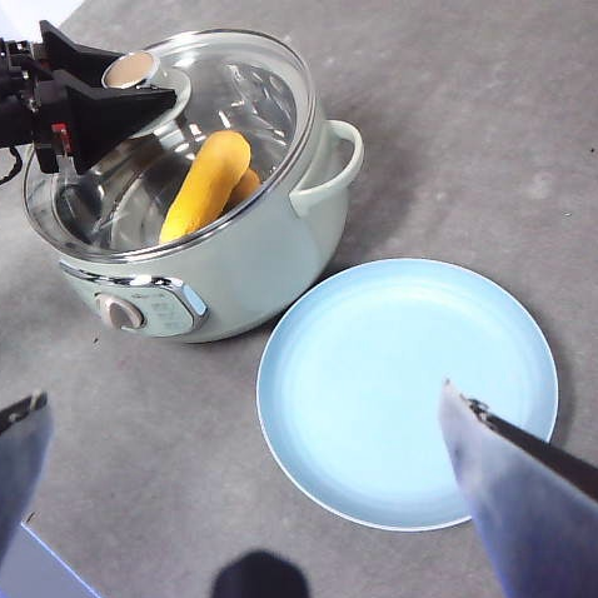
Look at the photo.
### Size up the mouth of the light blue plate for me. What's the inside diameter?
187 mm.

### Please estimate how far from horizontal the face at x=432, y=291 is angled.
26 degrees.

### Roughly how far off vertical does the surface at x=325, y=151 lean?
25 degrees.

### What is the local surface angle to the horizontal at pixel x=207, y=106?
64 degrees.

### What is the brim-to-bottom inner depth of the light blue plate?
17 mm.

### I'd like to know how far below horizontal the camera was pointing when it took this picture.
55 degrees.

